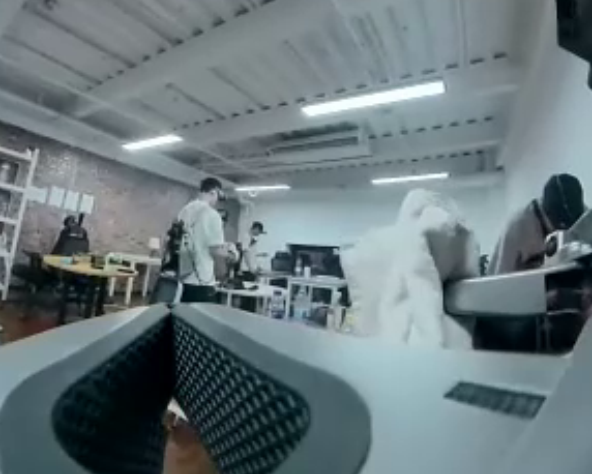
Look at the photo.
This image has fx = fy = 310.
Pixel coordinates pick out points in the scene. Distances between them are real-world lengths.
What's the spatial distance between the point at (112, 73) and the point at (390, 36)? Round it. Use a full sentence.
The vector from the point at (112, 73) to the point at (390, 36) has a length of 309 cm.
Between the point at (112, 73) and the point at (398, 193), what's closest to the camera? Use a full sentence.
Between the point at (112, 73) and the point at (398, 193), the lens is nearest to the point at (112, 73).
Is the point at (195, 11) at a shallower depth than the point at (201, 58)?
yes
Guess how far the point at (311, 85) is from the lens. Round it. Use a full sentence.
The depth of the point at (311, 85) is 347 cm.
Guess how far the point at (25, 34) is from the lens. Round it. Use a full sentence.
The z-distance from the camera to the point at (25, 34) is 189 cm.
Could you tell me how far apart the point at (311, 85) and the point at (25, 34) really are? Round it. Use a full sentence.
Measured point to point, the point at (311, 85) and the point at (25, 34) are 333 cm apart.
